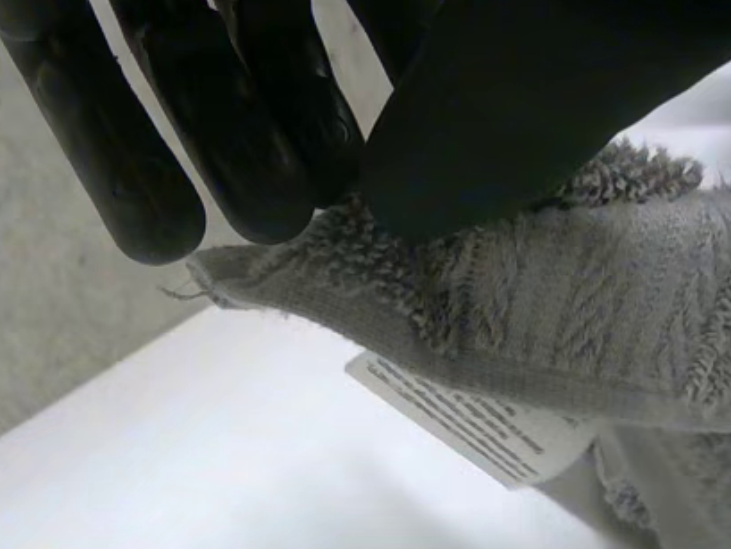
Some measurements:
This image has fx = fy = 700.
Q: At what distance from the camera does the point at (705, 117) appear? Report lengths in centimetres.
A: 61.0
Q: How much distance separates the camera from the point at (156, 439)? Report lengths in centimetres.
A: 47.8
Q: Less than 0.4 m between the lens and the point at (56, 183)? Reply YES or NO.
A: NO
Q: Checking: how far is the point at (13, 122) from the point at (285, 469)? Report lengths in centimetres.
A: 41.7
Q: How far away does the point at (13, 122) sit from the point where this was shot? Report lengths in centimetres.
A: 59.3
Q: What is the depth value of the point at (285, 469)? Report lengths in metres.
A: 0.367
